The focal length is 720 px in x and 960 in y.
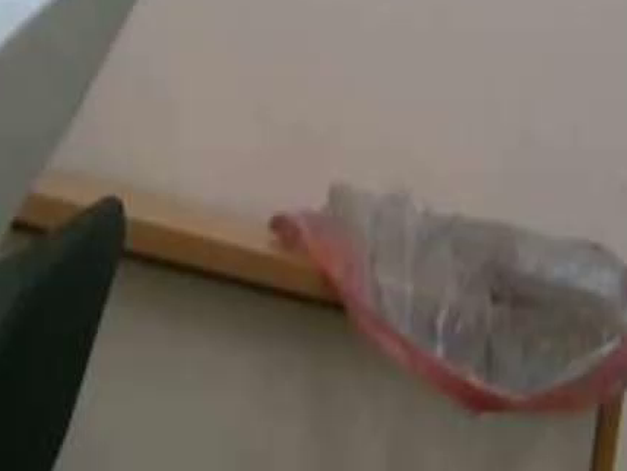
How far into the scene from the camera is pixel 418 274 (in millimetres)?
371

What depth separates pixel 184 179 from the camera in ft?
2.346

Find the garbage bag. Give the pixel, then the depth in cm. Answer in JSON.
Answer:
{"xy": [490, 306], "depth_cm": 36.2}

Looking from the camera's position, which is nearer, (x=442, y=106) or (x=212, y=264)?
(x=212, y=264)

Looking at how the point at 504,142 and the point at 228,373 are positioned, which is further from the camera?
the point at 504,142

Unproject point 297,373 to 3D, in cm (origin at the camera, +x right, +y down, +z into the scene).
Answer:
(-0.8, 5.6, 38.9)

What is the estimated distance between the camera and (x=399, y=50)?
728 millimetres

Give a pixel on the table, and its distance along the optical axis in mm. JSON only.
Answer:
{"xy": [298, 470], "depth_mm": 393}

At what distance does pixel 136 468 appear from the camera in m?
0.386

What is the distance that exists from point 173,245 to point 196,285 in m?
0.022

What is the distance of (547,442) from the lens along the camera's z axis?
0.405 metres

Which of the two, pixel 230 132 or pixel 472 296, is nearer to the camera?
pixel 472 296

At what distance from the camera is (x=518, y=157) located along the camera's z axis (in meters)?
0.742

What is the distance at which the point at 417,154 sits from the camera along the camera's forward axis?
2.405 feet

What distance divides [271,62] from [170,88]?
0.102m

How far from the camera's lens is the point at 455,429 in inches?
15.72

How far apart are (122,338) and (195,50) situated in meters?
0.376

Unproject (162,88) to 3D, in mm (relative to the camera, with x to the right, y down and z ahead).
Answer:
(-148, -109, 710)

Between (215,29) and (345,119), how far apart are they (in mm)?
146
